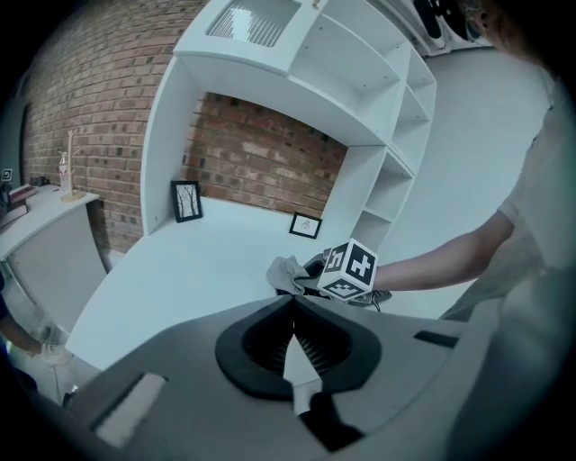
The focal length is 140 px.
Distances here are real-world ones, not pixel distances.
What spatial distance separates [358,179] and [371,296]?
0.455m

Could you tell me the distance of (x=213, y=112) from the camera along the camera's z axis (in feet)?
1.414

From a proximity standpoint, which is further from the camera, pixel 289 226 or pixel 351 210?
pixel 289 226

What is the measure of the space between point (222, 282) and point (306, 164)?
2.086 feet

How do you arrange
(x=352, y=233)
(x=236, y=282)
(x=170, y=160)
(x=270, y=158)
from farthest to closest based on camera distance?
(x=352, y=233) → (x=270, y=158) → (x=170, y=160) → (x=236, y=282)

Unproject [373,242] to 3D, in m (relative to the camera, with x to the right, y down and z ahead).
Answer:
(0.469, 0.077, 0.691)

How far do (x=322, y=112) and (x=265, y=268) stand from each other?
53.4cm

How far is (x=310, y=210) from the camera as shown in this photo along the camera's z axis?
0.785m

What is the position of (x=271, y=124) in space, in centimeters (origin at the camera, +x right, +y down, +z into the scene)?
(-8.6, -47.4, 52.6)

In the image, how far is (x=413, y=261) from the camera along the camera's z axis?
0.634 ft

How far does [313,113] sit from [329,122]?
72mm

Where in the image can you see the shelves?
(378, 91)

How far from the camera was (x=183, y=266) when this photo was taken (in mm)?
280

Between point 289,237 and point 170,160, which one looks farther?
point 289,237

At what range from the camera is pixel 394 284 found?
0.204 meters

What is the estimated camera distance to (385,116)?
37.7 centimetres

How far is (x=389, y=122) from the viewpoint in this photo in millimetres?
366

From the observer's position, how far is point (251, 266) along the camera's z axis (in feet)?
1.225
